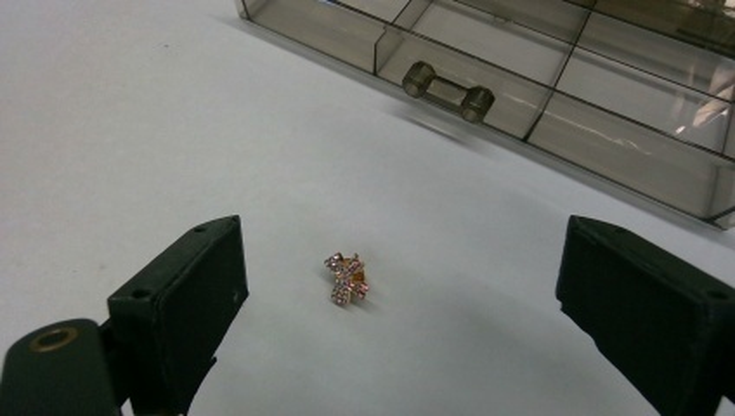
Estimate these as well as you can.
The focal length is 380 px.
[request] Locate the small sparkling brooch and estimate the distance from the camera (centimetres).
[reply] x=347, y=278, 12.1cm
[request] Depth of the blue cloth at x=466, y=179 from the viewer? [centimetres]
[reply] There isn't a blue cloth in this view.
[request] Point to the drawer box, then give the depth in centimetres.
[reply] x=555, y=96, 12.8cm
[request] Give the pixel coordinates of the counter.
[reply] x=130, y=130
